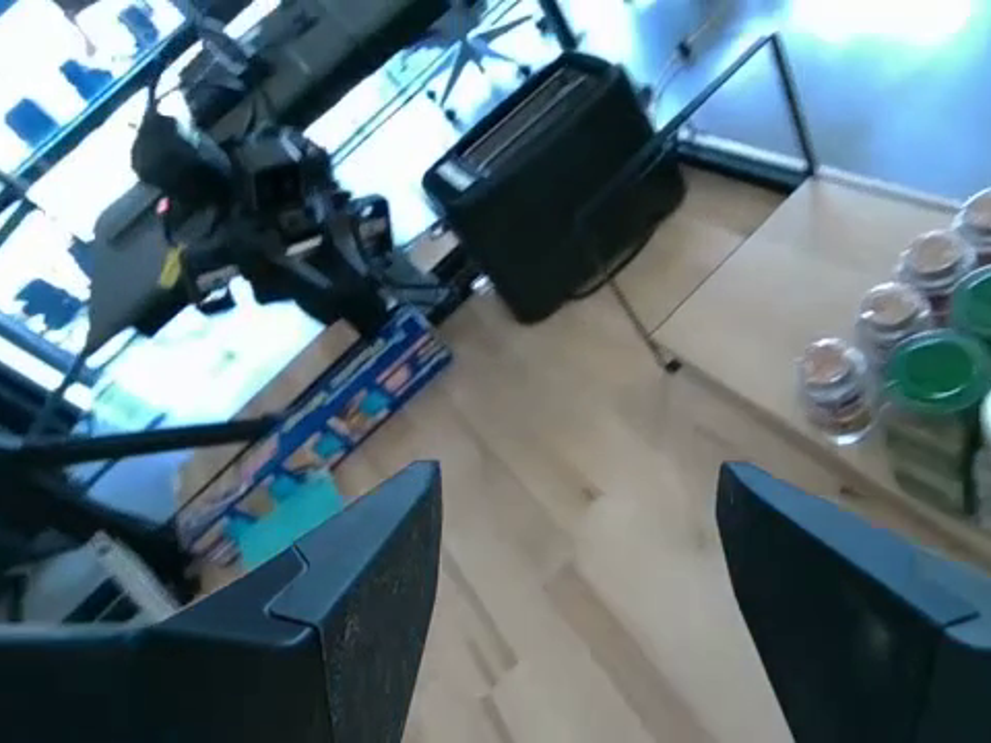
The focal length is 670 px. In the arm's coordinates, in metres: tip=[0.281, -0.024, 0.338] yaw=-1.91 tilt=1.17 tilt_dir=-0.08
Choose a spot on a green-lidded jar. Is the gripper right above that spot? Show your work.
Green-lidded jar: pixel (942, 372)
Spot straight below the gripper: below the image
Offset right in the image ≈ 0.089 m
Offset up in the image ≈ 0.142 m
Image right, in the arm's axes = (cos(yaw), sin(yaw)) = (cos(-1.91), sin(-1.91)) = (-0.333, -0.943)
Image up, in the arm's axes = (-sin(yaw), cos(yaw)) = (0.943, -0.333)
Move = offset right × image right + offset up × image up = 0.089 × (-0.333, -0.943) + 0.142 × (0.943, -0.333) = (0.104, -0.131) m
Goal = tip + move = (0.281, -0.024) + (0.104, -0.131) = (0.385, -0.155) m
Length of the move = √(0.104² + (-0.131)²) = 0.167 m
Lined up (within 0.02 m)? 0.167 ≥ 0.02, so no
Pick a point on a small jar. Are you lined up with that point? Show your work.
Small jar: pixel (830, 364)
Spot straight below the gripper: below the image
Offset right in the image ≈ 0.050 m
Offset up in the image ≈ 0.225 m
Image right, in the arm's axes = (cos(yaw), sin(yaw)) = (cos(-1.91), sin(-1.91)) = (-0.333, -0.943)
Image up, in the arm's axes = (-sin(yaw), cos(yaw)) = (0.943, -0.333)
Move = offset right × image right + offset up × image up = 0.050 × (-0.333, -0.943) + 0.225 × (0.943, -0.333) = (0.196, -0.122) m
Goal = tip + move = (0.281, -0.024) + (0.196, -0.122) = (0.477, -0.146) m
Length of the move = √(0.196² + (-0.122)²) = 0.231 m
Lined up (within 0.02 m)? 0.231 ≥ 0.02, so no
